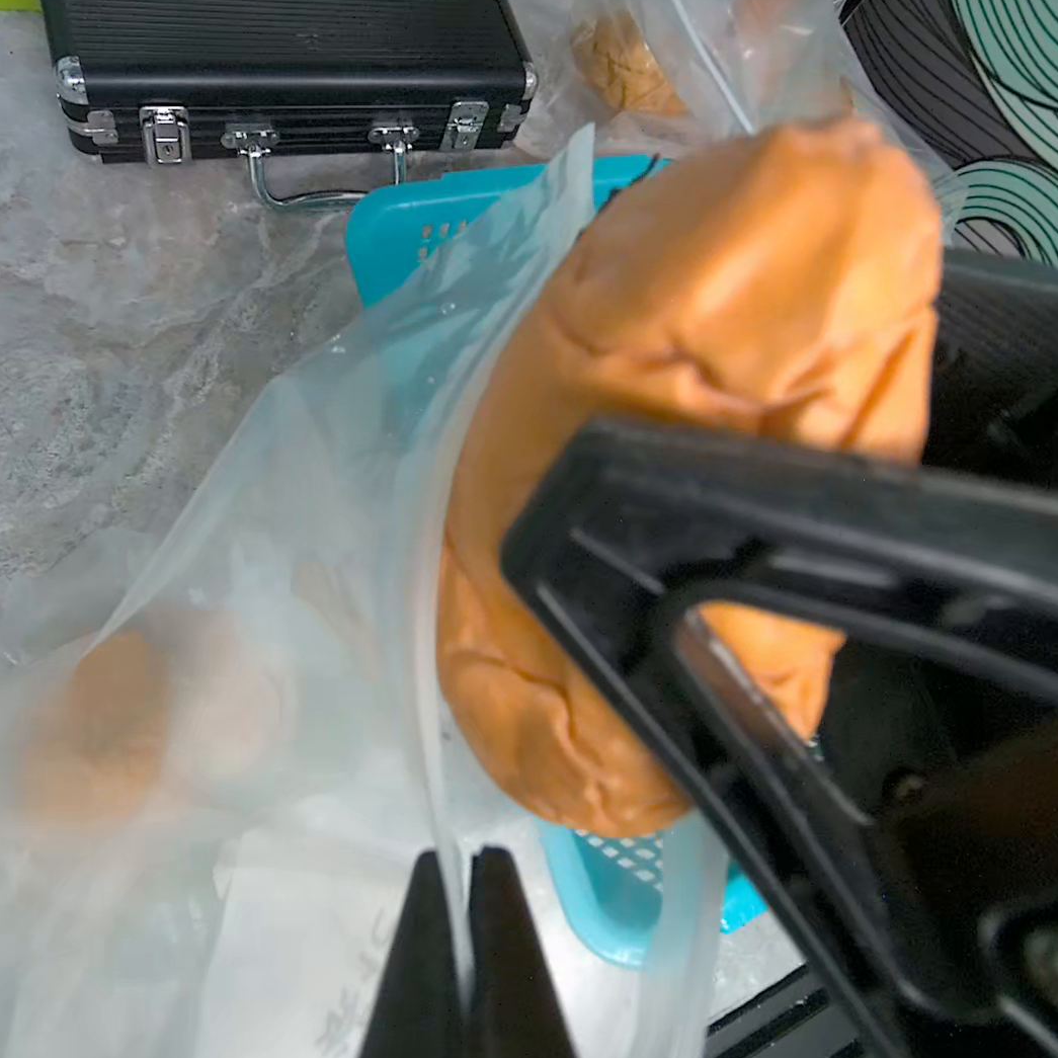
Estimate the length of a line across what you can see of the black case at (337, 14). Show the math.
Real span ≈ 29.1 cm
Edges: (45, 14), (511, 14)
Span in pixels = 511 - 45 = 466 px
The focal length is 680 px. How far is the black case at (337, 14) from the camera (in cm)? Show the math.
Distance from the camera = focal length × real span / span in pixels = 680 × 29.1 / 466 = 42.5 cm
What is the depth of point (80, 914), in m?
0.314
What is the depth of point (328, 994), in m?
0.330
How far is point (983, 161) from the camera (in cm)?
65.0
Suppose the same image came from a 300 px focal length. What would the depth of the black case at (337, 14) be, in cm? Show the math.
Distance from the camera = focal length × real span / span in pixels = 300 × 29.1 / 466 = 18.7 cm
